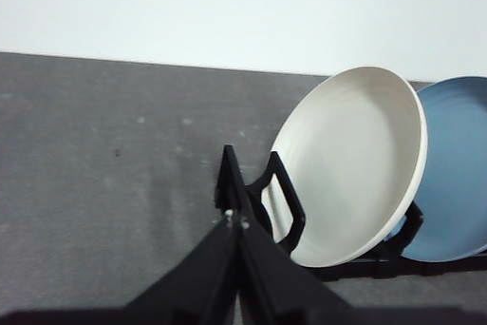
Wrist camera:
1. Determine the left-right offset of the white plate at (353, 164) from the fingertips. Use cm.
11.5 to the right
2. 14 centimetres forward along the gripper axis — would that still leave it short of the white plate at (353, 164)?
Yes.
